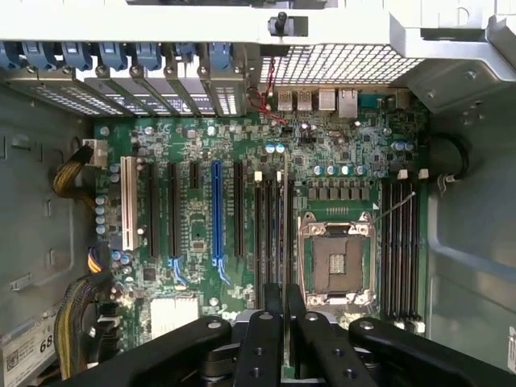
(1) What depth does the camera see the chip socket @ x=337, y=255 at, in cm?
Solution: 31 cm
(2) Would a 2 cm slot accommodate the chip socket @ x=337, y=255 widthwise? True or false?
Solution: false
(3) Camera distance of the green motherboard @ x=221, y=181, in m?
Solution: 0.30 m
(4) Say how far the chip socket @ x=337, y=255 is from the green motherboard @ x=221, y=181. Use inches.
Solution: 5 in
